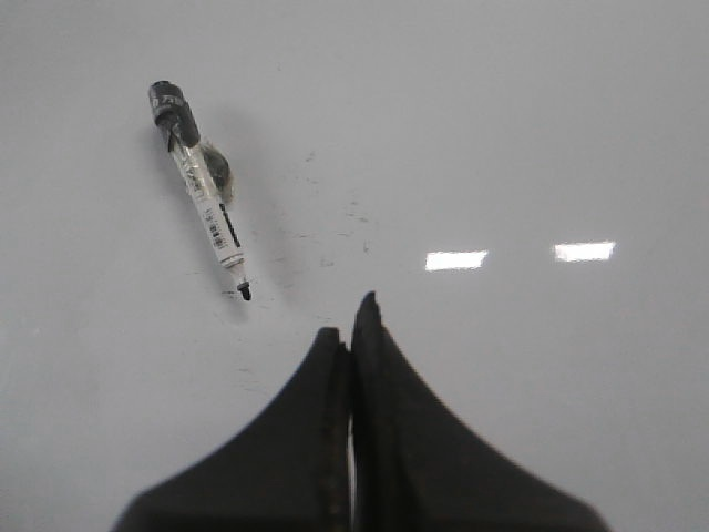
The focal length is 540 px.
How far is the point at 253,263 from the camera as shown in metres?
0.335

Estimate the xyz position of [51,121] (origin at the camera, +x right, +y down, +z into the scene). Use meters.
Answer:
(-0.196, -0.078, 0.354)

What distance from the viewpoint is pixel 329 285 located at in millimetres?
330

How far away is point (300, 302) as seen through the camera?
33.0cm

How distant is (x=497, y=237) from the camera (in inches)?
12.84

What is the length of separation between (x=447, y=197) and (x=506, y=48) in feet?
0.329

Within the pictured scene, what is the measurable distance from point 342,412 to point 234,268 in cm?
24.0

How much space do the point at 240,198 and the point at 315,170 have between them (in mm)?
50

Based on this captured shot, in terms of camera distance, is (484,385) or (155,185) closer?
(484,385)

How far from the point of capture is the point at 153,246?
13.42 inches

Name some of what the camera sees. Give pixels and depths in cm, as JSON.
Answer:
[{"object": "marker", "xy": [202, 183], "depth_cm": 31.8}]

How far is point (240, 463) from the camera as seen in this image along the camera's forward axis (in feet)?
0.214

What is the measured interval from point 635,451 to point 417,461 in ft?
0.975

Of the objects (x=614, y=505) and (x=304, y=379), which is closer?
(x=304, y=379)

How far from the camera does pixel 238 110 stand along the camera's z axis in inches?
13.66

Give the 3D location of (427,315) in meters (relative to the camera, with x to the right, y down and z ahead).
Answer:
(0.043, 0.044, 0.324)

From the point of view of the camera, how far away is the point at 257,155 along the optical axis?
1.125 ft

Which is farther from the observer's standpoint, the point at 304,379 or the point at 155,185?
the point at 155,185
